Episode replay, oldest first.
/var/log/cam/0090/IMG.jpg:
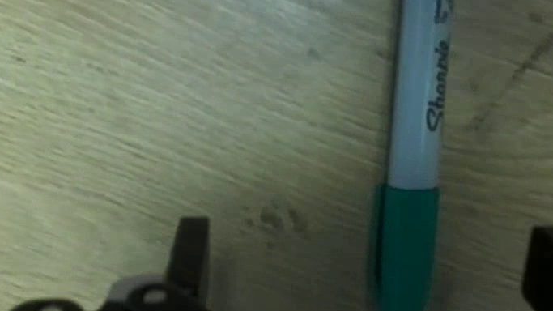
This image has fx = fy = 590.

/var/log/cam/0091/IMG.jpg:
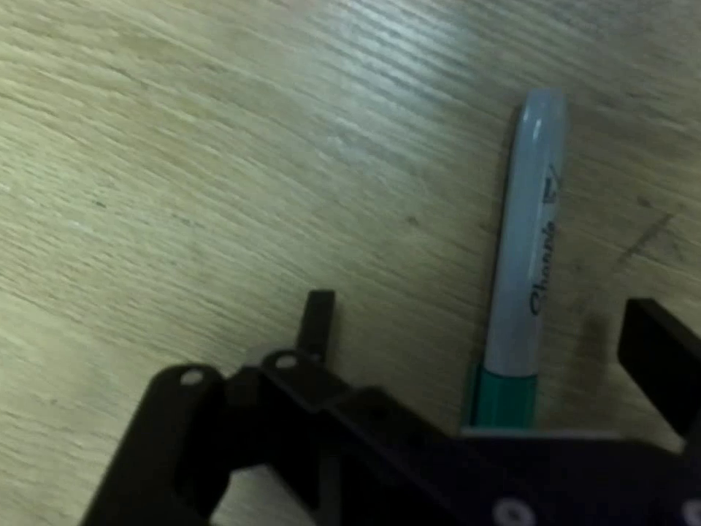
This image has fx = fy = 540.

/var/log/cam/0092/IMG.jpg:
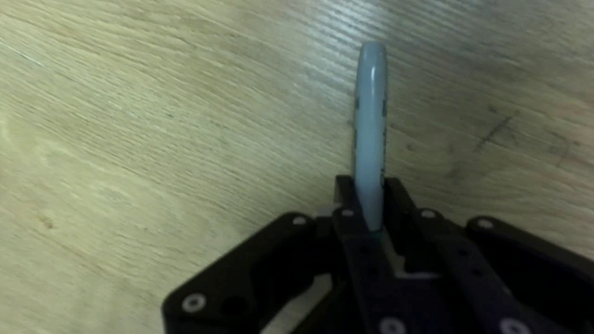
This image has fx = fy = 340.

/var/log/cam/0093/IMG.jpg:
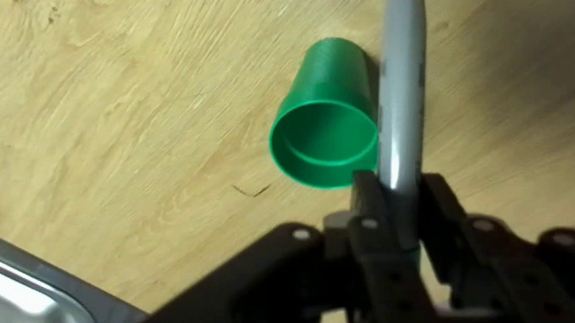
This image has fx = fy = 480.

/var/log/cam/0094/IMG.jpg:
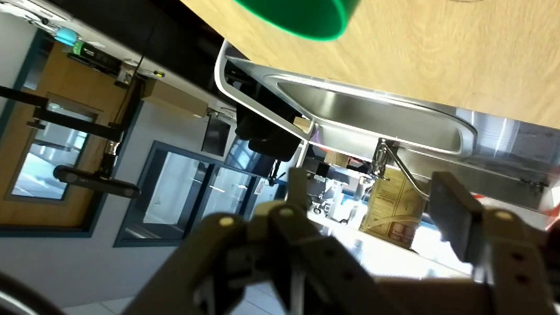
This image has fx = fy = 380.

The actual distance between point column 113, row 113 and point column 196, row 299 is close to 3731mm.
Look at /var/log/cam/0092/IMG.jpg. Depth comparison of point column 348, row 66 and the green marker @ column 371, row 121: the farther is point column 348, row 66.
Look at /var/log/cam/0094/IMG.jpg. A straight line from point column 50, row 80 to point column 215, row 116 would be 1427mm long.
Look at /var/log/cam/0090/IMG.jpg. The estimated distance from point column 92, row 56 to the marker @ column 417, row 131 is 118mm.
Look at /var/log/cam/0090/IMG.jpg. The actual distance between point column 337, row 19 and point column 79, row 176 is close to 111mm.
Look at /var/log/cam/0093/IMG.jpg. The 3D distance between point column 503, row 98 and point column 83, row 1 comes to 351mm.
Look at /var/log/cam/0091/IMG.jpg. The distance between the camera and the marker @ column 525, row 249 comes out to 161mm.
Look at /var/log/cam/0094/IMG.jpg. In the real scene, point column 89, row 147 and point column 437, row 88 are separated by 3544mm, point to point.
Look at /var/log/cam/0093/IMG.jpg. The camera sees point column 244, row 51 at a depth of 399mm.
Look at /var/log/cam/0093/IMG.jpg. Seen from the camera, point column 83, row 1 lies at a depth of 388mm.
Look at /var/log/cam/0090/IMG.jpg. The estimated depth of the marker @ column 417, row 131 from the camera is 198mm.
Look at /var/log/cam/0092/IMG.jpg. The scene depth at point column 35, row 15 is 214mm.
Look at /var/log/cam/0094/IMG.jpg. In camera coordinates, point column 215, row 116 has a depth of 3896mm.
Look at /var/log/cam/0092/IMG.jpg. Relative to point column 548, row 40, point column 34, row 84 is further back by 48mm.
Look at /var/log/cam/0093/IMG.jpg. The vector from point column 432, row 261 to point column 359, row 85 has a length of 196mm.
